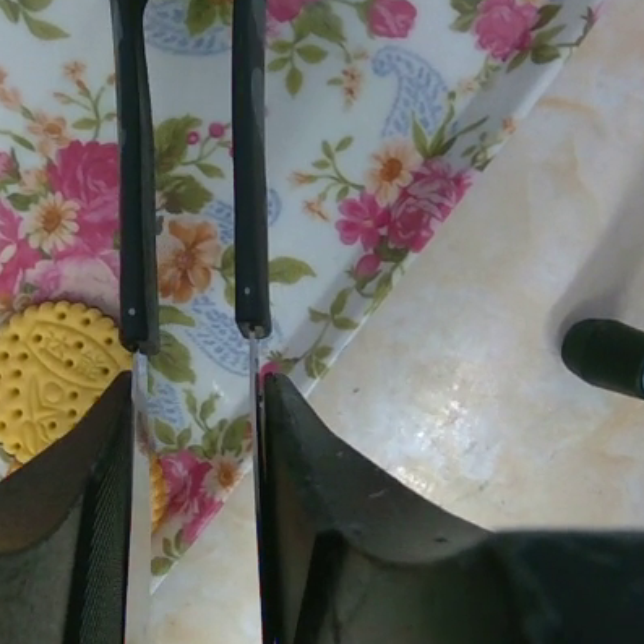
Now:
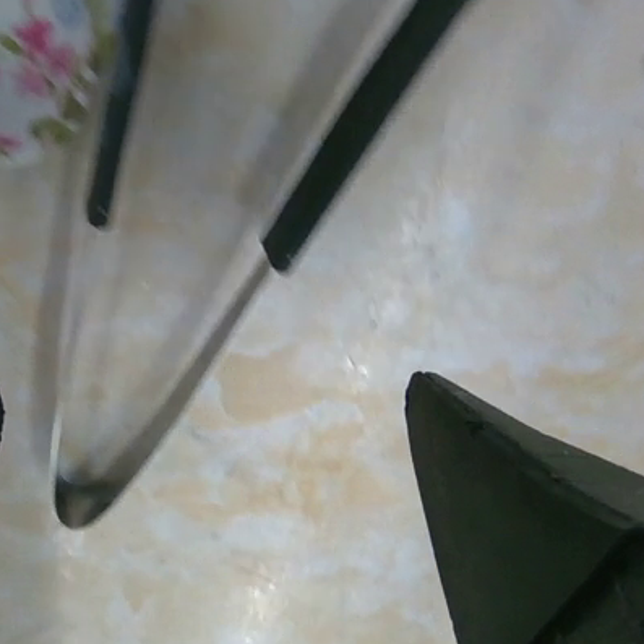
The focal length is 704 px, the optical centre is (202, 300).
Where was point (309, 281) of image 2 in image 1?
out of view
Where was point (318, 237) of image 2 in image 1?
out of view
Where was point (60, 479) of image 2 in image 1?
out of view
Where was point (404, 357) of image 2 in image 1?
out of view
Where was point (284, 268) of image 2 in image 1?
out of view
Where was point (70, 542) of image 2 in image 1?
out of view
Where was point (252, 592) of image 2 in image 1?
out of view
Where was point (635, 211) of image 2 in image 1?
out of view
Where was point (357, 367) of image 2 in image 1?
out of view
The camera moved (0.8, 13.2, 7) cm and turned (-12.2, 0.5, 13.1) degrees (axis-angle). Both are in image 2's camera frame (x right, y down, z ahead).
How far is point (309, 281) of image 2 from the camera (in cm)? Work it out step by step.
Match in image 1: out of view, so can't triangulate
Depth ≈ 21.6 cm
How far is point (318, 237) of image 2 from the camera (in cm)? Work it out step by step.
Match in image 1: out of view, so can't triangulate
Depth ≈ 21.1 cm
